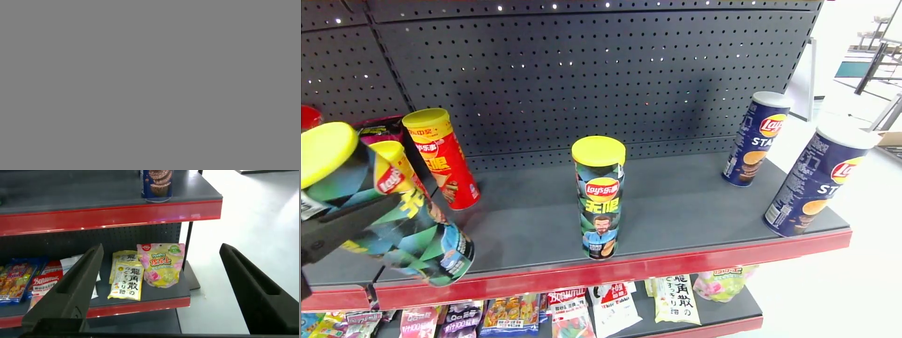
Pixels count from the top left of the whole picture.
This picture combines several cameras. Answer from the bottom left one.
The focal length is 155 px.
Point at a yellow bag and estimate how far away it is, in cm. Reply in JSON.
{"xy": [127, 279], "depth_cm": 67.1}
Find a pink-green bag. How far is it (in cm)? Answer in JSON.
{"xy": [161, 263], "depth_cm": 60.1}
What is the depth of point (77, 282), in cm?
8.4
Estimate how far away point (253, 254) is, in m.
1.565
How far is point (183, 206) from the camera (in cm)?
31.9
